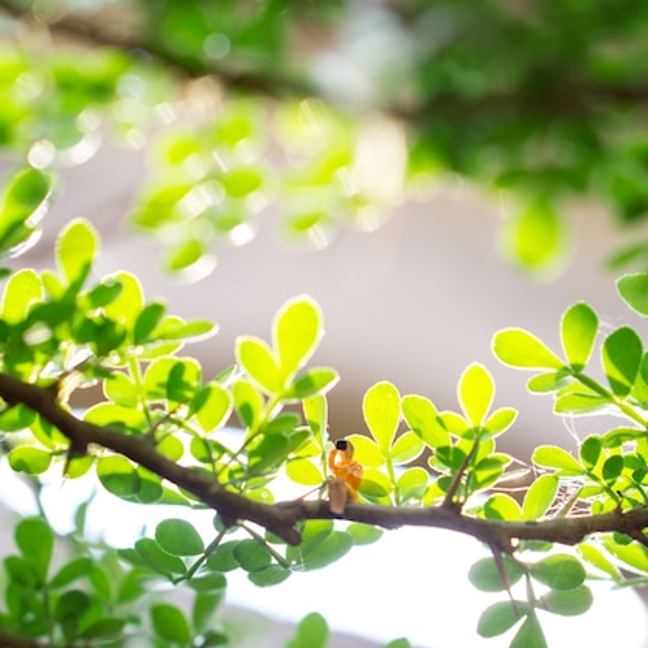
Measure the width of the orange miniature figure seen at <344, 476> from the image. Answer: Around 0.3 inches, I'd say.
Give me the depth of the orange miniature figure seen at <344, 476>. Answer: The orange miniature figure seen at <344, 476> sits about 14.4 inches away.
